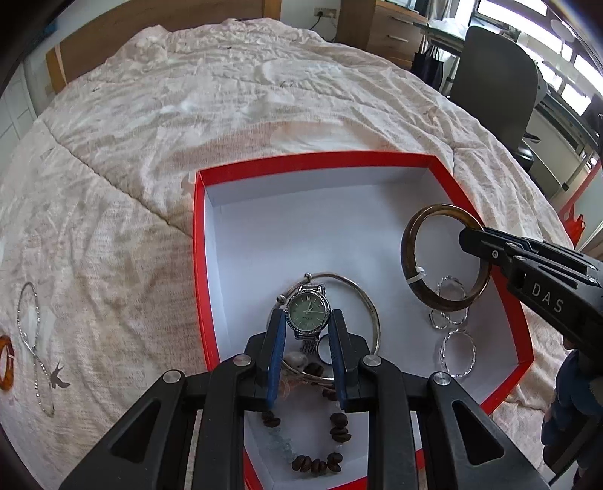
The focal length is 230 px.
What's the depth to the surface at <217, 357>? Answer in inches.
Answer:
Maybe 3.8 in.
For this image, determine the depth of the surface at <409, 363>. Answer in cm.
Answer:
Maybe 12.9 cm.
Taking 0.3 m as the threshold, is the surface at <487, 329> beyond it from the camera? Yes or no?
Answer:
No.
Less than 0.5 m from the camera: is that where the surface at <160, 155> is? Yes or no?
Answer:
Yes.
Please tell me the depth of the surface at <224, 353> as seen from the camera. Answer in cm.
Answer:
About 10.9 cm.
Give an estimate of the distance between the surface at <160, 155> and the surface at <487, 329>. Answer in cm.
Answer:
Close to 34.5 cm.
